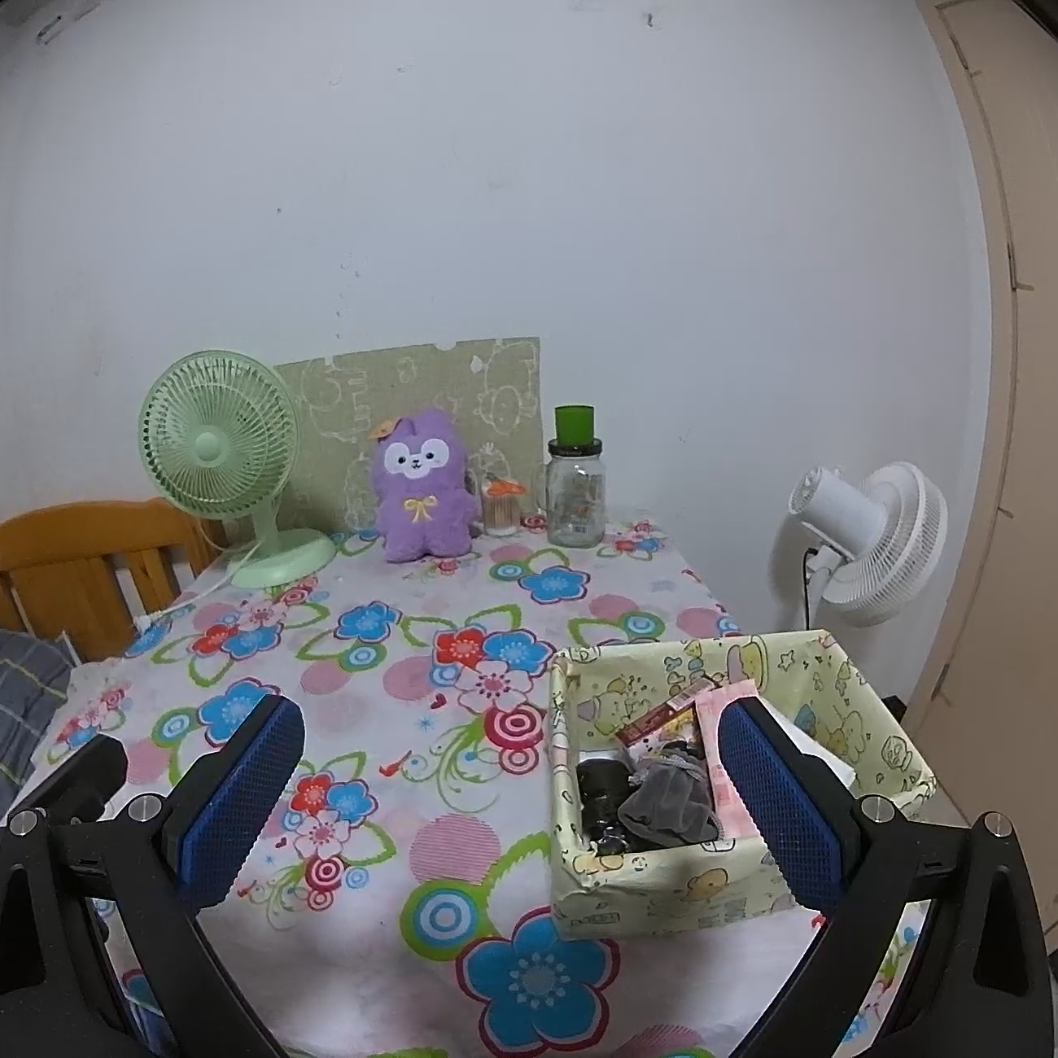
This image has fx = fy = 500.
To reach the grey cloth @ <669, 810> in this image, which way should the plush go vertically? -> down
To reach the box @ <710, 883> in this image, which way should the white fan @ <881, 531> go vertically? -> down
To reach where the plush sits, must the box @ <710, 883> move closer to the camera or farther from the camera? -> farther
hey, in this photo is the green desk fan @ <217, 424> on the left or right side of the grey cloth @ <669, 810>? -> left
